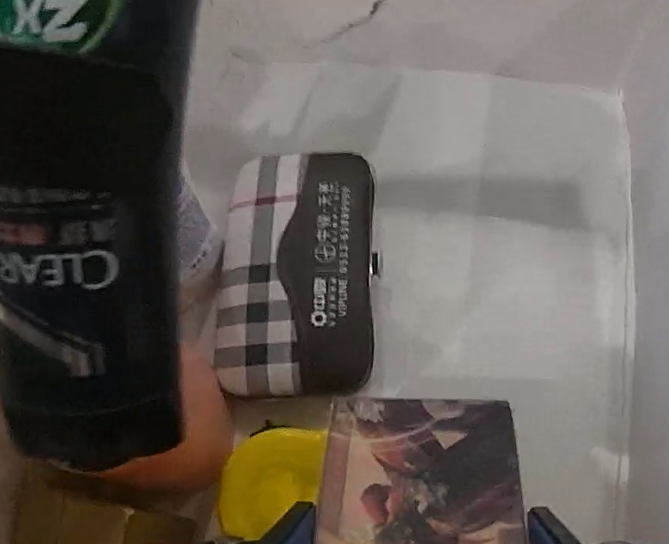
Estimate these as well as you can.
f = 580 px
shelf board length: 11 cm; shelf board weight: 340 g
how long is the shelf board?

the shelf board is 11 cm long.

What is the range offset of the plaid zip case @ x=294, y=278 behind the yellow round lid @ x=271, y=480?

Approx. 0.038 meters

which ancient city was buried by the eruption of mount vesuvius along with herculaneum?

pompeii

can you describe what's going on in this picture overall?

it's a close view into a pale container or surface with a few small items gathered on the left and bottom. there's a dark tube with upside-down lettering, a checked case with a dark flap, something bright yellow and a box with colorful artwork. the right side is mostly empty.

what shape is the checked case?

rectangle with rounded corners

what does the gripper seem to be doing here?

picking up or placing the illustrated box

